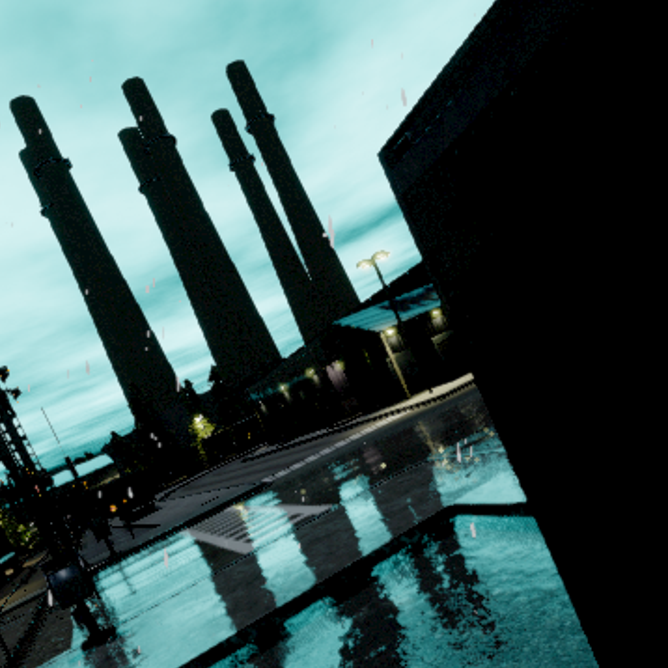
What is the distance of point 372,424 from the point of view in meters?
39.8

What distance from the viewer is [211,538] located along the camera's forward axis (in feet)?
68.0

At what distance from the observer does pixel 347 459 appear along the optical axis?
2601 cm

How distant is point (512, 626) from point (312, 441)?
150 feet

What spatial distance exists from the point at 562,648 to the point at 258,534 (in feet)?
43.6

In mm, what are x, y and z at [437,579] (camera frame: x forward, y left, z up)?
(8221, -1522, -3640)

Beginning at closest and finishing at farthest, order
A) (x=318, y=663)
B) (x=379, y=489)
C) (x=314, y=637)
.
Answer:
(x=318, y=663), (x=314, y=637), (x=379, y=489)

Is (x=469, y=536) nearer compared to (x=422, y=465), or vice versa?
(x=469, y=536)

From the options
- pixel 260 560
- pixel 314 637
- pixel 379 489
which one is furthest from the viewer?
pixel 379 489

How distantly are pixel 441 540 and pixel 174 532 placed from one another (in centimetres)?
2058

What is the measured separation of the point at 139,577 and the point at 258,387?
52.5 meters

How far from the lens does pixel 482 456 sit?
1304 cm

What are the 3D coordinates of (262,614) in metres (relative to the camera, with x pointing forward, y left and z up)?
(8.60, 1.11, -4.36)

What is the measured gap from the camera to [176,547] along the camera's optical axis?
22414 millimetres

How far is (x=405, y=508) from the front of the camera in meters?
11.3

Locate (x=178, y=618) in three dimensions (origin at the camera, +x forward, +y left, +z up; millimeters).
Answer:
(10561, 2943, -5413)

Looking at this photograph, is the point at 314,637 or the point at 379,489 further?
the point at 379,489

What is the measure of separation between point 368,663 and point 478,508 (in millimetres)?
3755

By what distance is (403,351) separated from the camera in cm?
5129

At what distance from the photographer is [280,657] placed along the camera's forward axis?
783 centimetres

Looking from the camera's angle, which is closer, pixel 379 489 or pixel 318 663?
pixel 318 663

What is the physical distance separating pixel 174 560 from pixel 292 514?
469cm

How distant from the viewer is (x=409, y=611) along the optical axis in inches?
297
